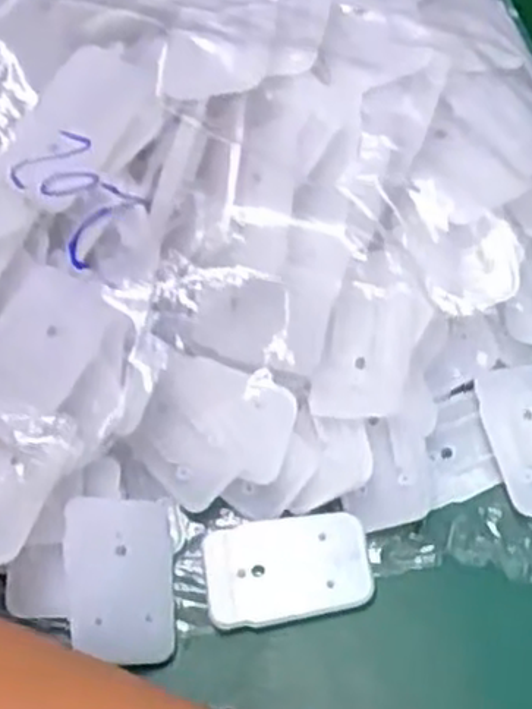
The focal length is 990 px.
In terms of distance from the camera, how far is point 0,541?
0.39 m

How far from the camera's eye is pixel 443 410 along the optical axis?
0.44 metres

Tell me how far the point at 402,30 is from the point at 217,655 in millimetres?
273

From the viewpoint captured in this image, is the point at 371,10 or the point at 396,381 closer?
the point at 396,381

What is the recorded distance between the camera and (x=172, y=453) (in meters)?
0.43

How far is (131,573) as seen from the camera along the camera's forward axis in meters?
0.41

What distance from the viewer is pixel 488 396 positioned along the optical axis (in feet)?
1.43

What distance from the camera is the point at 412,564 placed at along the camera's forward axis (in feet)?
1.35

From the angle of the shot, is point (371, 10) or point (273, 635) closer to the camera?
point (273, 635)

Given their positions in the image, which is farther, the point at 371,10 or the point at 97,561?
the point at 371,10

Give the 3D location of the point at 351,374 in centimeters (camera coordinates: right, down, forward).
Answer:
(3.6, 0.9, 41.9)

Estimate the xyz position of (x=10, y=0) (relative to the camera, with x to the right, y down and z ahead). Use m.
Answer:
(-0.104, -0.143, 0.458)

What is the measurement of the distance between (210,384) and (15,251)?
0.10 meters

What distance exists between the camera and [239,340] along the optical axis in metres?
0.43

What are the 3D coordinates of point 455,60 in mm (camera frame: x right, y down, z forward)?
(81, -121, 443)

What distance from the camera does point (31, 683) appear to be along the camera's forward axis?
33.7 centimetres

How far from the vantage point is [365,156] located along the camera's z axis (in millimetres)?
416

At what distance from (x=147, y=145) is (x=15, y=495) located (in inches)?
6.21

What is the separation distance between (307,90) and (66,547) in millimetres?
215

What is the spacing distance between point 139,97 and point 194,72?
0.110 ft

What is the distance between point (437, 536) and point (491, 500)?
29 millimetres
